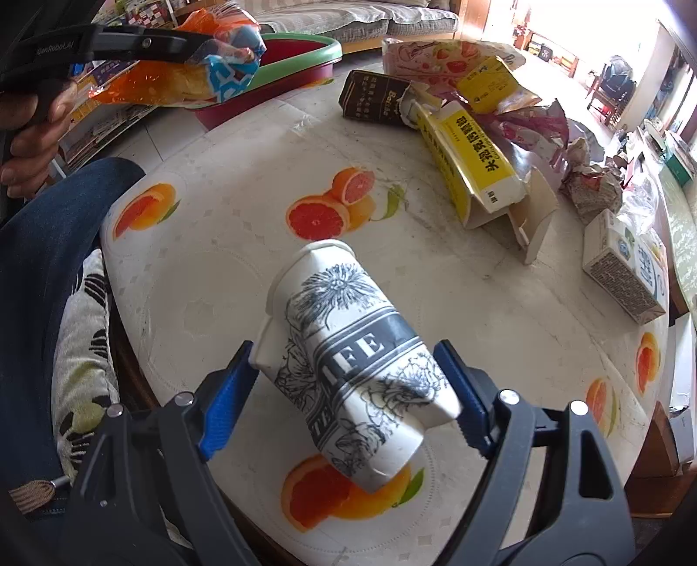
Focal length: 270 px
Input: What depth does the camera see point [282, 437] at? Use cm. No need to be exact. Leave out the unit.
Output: 11
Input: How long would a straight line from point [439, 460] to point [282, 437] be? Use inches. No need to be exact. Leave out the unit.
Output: 3
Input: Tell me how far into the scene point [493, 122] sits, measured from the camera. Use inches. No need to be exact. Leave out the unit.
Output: 8
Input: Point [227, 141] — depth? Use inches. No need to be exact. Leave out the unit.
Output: 8
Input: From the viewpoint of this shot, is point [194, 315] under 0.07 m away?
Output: No
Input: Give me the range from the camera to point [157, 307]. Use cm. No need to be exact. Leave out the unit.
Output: 14
